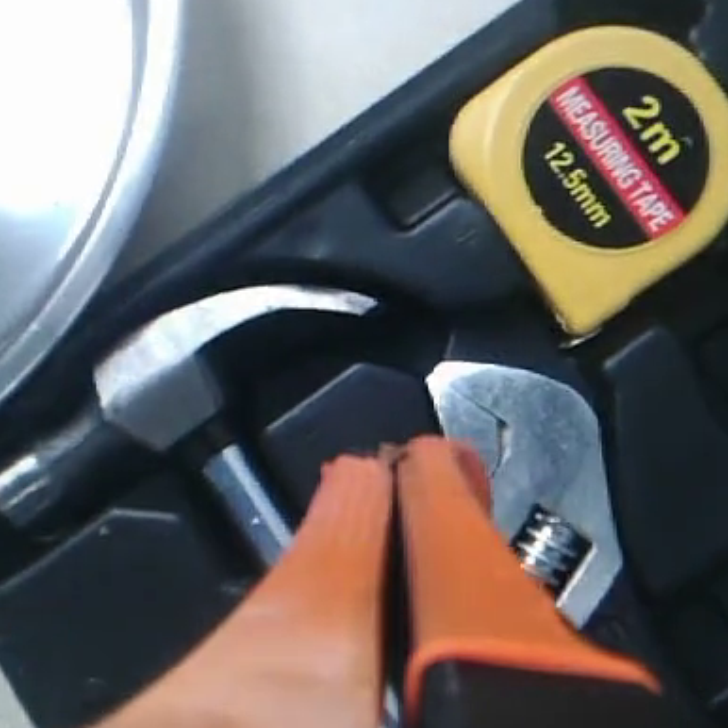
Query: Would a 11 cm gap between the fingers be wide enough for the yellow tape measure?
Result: yes
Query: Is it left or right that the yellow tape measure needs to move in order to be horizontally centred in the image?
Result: left
